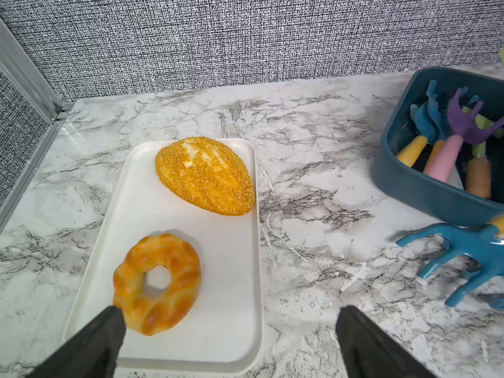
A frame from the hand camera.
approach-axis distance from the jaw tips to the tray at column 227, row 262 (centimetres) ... 15.1
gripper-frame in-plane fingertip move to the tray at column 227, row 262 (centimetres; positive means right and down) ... [0.3, 11.8]
